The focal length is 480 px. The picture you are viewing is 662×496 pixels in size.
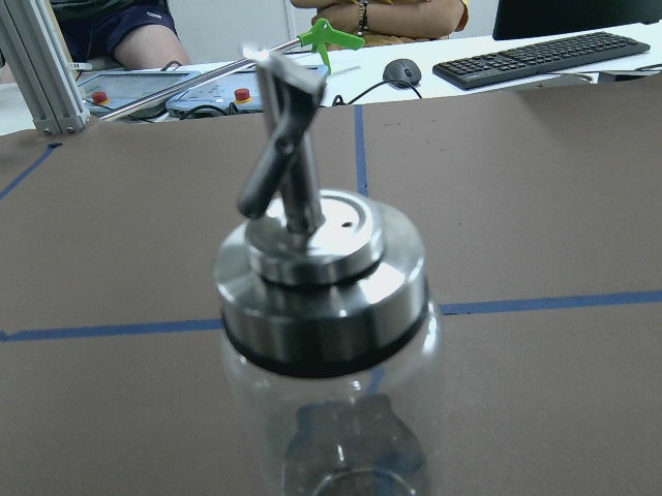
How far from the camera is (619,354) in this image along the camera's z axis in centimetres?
28.2

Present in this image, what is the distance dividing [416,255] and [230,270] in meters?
0.044

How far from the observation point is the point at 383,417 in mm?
124

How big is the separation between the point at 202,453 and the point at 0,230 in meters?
0.355

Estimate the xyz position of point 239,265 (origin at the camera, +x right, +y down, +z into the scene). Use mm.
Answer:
(-22, 4, 111)

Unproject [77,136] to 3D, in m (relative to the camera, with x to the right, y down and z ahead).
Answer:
(-0.342, -0.147, 0.640)

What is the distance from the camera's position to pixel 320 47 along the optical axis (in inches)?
41.58

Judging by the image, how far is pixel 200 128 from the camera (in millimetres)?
634

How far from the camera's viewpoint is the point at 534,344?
0.964 feet

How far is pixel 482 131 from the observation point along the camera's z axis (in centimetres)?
54.5

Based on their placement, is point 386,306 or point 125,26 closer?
point 386,306

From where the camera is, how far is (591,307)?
31.4 centimetres

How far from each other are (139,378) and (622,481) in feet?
0.889

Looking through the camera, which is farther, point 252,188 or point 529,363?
point 529,363

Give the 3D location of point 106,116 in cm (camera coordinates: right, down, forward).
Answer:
(-42.5, -24.5, 89.7)

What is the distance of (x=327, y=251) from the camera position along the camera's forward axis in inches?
4.03

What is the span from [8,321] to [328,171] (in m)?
0.311

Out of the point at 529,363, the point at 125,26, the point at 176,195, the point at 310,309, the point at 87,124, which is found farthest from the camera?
the point at 125,26

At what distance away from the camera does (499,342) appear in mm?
298

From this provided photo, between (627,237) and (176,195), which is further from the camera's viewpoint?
(176,195)

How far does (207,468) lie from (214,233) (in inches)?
8.85

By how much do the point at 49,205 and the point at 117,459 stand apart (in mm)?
340

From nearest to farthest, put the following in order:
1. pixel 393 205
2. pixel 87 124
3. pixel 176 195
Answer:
pixel 393 205, pixel 176 195, pixel 87 124
